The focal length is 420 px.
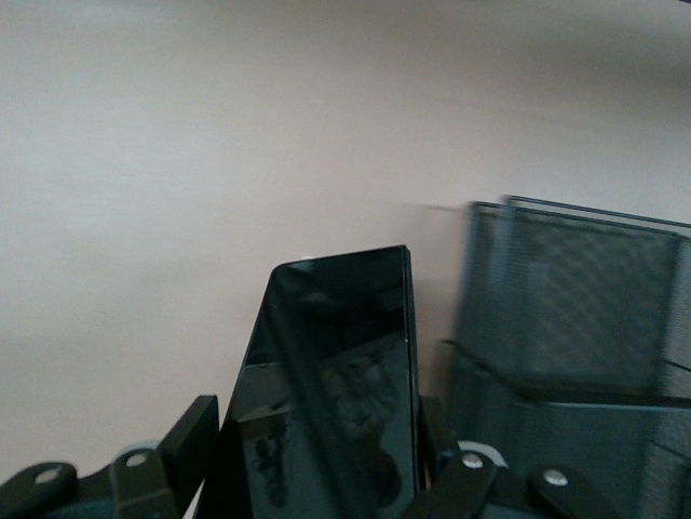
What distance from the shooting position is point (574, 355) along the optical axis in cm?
43.1

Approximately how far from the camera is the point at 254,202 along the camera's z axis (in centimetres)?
37.5

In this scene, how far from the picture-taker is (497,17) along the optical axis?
40.0 cm

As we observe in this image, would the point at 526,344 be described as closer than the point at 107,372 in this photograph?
No

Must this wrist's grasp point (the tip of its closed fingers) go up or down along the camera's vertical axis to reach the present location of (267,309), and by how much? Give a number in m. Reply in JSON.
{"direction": "up", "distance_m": 0.038}

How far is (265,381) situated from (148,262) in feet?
0.838

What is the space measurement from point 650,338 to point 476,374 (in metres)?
0.243

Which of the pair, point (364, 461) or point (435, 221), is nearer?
point (364, 461)

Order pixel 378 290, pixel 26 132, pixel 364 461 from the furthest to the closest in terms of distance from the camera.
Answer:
pixel 26 132
pixel 378 290
pixel 364 461

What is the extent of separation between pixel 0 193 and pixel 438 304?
393mm

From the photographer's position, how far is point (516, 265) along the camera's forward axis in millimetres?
413

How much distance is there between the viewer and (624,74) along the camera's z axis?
1.390 feet

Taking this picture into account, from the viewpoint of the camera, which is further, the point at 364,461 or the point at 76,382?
the point at 76,382

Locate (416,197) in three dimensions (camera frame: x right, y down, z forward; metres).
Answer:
(0.064, -0.060, 0.396)

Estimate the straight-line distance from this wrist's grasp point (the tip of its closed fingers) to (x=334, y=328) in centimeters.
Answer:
3.4

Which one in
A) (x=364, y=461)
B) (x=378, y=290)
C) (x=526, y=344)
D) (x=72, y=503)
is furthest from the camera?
(x=526, y=344)

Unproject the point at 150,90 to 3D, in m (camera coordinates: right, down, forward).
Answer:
(-0.170, -0.147, 0.357)

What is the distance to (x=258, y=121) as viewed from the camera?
372 millimetres

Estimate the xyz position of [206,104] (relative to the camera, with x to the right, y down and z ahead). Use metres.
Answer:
(-0.124, -0.137, 0.364)

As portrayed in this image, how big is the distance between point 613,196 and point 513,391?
10.65 inches

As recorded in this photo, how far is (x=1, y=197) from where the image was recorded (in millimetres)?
343

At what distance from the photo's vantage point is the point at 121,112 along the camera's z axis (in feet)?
1.162

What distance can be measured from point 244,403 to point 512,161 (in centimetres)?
35.9

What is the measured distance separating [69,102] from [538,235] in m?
0.442

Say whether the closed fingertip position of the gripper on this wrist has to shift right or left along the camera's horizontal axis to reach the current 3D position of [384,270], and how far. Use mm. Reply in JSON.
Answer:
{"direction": "right", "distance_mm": 29}

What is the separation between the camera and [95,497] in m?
0.103

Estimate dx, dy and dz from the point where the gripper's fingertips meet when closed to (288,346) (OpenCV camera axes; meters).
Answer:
(-0.013, -0.026, 0.003)
